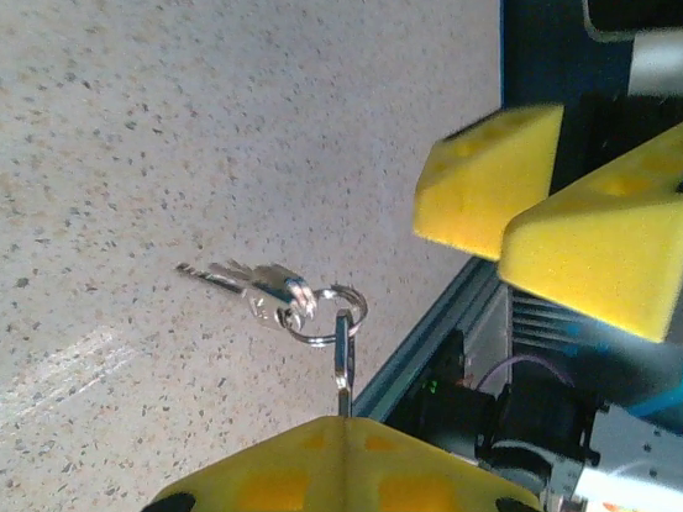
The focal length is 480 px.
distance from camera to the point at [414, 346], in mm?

Approx. 444 millimeters.

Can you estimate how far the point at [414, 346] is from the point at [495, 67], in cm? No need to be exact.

Approx. 33 centimeters.

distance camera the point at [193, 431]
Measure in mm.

Approx. 230 millimeters.

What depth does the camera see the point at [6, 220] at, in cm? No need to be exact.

Approx. 15 centimeters.

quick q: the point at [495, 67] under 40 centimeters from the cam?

No.

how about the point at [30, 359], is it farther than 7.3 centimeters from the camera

Yes.

